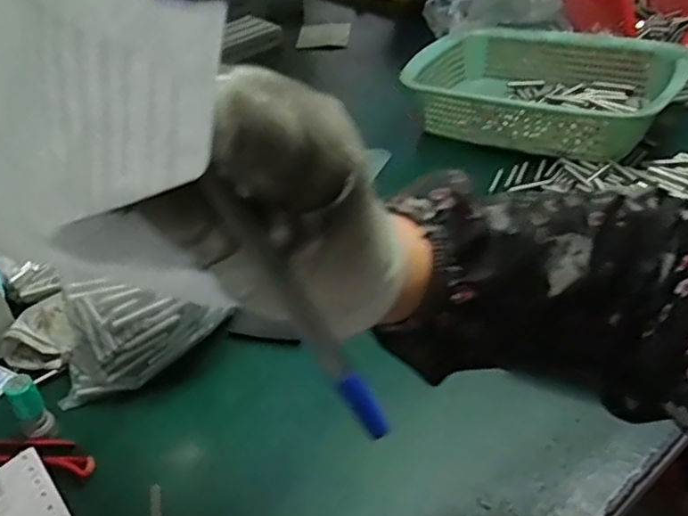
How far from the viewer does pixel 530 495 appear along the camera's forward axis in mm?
442

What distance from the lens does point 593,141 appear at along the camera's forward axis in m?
0.766

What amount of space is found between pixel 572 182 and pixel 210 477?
48.7 cm

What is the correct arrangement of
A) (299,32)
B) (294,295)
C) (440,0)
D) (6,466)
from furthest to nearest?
1. (299,32)
2. (440,0)
3. (6,466)
4. (294,295)

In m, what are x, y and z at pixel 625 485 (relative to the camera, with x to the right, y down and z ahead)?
(0.185, 0.152, 0.447)

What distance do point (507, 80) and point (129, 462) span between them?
74.6cm

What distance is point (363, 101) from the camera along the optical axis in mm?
1325

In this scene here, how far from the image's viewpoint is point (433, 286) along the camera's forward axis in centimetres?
24.7

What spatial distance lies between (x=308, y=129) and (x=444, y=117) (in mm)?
684

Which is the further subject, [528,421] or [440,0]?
[440,0]

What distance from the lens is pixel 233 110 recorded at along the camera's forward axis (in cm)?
15.0

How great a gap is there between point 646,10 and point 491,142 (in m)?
0.516

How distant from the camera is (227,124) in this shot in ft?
0.491

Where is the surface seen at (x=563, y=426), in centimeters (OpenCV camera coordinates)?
(15.7, 12.3, 48.4)

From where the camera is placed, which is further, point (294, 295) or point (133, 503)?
point (133, 503)

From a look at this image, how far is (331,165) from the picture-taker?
174 millimetres

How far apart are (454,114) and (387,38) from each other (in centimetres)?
58.9

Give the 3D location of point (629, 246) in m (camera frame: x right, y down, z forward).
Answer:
(0.121, -0.004, 0.294)

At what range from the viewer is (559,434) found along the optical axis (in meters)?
0.478

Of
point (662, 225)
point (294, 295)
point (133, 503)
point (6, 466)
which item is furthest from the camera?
point (133, 503)

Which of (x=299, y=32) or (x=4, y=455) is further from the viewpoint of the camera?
(x=299, y=32)

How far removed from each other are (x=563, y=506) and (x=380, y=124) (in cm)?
103.2

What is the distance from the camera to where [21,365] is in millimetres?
532
